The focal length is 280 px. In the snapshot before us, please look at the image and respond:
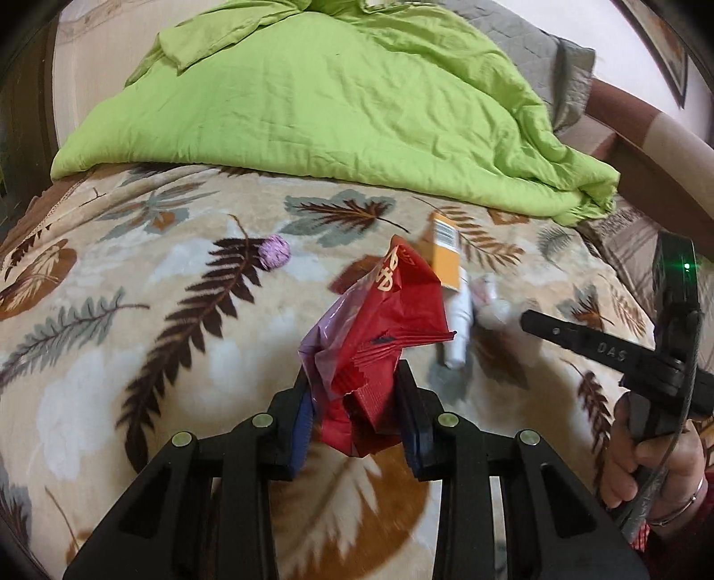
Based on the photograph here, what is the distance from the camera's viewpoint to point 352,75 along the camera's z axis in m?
0.364

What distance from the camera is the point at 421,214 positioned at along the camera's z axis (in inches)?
14.17

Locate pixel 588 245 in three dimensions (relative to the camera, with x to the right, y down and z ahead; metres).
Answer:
(0.543, -0.121, 0.462)

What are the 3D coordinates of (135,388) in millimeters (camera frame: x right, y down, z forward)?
(-142, 59, 127)

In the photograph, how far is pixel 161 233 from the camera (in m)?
0.241

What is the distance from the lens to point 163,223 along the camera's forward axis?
25.4 cm

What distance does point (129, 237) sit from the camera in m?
0.226

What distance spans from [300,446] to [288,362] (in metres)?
0.109

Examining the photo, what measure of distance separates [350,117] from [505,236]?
0.308 metres

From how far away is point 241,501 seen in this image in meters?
0.045

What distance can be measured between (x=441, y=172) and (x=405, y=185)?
67 millimetres

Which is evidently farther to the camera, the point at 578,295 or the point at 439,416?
the point at 578,295

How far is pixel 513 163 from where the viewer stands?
0.469 meters

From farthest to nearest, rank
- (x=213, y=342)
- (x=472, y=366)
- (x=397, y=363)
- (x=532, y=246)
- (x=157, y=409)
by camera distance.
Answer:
(x=532, y=246) → (x=472, y=366) → (x=213, y=342) → (x=157, y=409) → (x=397, y=363)

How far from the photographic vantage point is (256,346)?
18.1 centimetres

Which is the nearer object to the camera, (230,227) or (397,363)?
(397,363)

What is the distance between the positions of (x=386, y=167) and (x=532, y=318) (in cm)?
29.5
